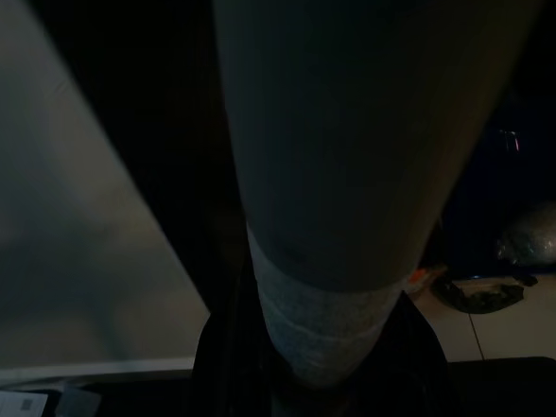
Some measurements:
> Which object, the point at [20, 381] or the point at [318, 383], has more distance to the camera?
the point at [20, 381]
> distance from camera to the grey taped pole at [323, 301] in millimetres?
approximately 55 mm
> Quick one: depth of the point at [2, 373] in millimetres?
approximately 488 mm
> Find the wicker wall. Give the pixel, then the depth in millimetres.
wicker wall not found
